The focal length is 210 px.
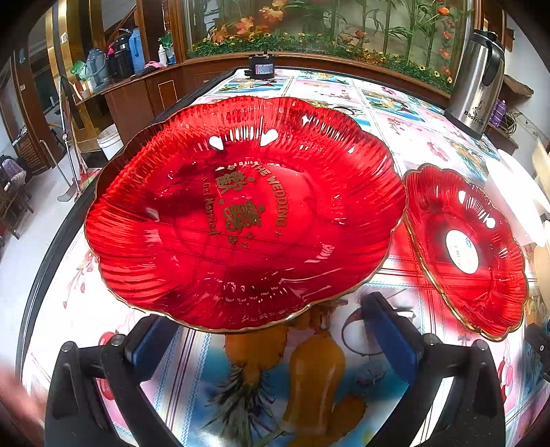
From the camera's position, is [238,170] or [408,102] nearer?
[238,170]

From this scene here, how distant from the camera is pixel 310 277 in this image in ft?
0.38

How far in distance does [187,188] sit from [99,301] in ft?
0.37

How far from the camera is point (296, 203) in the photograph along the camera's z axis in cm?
15.5

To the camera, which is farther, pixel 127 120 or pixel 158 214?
pixel 127 120

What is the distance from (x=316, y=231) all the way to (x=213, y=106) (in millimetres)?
145

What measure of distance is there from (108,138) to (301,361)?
1.91 meters

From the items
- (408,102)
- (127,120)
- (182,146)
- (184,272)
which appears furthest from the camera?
(127,120)

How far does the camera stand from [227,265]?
12.5 cm

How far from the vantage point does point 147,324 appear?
7.3cm

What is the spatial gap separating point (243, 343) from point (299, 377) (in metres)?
0.03

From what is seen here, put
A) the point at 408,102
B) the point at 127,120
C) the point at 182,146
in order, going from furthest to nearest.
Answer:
the point at 127,120 > the point at 408,102 > the point at 182,146

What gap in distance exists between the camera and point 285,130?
17.9 centimetres

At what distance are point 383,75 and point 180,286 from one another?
1.33 m

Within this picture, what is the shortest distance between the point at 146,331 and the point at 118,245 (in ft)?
0.19

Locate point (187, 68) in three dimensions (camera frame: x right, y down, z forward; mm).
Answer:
(-536, -963, 966)

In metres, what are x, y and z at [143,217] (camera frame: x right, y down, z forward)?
(-0.095, -0.005, 0.133)

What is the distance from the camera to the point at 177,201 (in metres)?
0.15

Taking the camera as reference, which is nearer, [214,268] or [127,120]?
[214,268]

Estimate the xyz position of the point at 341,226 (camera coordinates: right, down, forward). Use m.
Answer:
(0.044, 0.002, 0.136)

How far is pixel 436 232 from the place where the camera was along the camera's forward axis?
14.0 cm

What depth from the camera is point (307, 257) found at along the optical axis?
0.419 ft

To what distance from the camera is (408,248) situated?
13.3 cm
